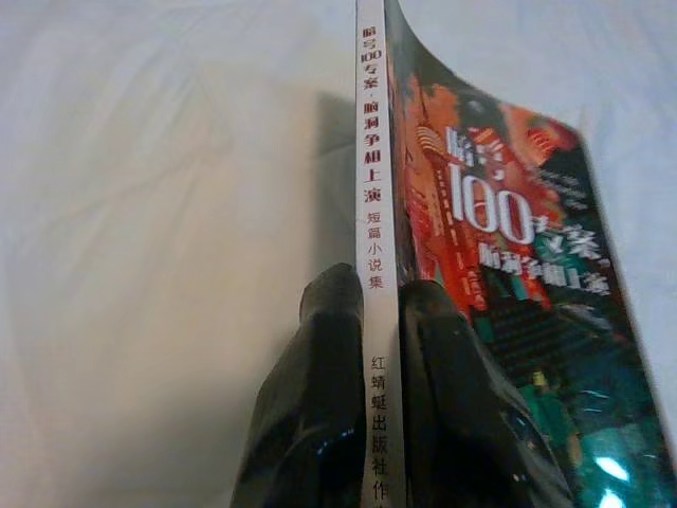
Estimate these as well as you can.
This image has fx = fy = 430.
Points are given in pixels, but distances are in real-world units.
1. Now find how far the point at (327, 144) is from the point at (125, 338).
10.1 centimeters
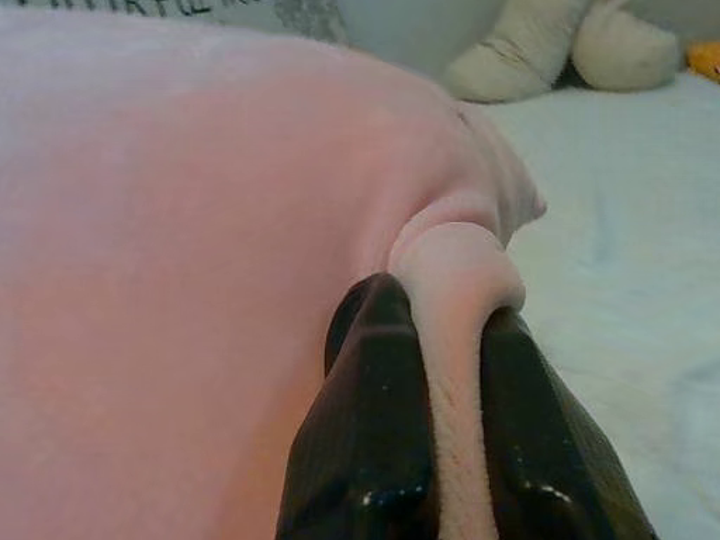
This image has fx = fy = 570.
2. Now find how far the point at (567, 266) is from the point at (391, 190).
46.7 centimeters
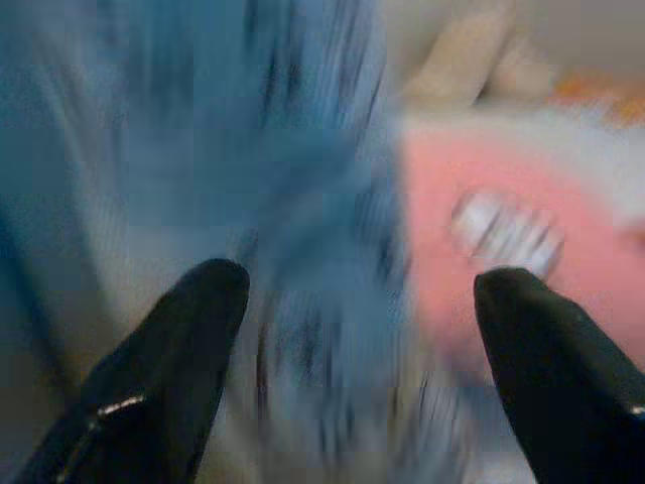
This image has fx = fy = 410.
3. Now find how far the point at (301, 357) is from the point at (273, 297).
2.2 centimeters
